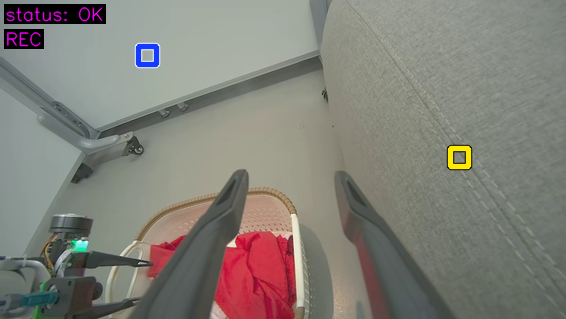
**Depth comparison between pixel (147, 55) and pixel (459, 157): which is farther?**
Looks like pixel (147, 55).

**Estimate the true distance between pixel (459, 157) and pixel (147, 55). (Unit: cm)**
I get 82.7 centimetres.

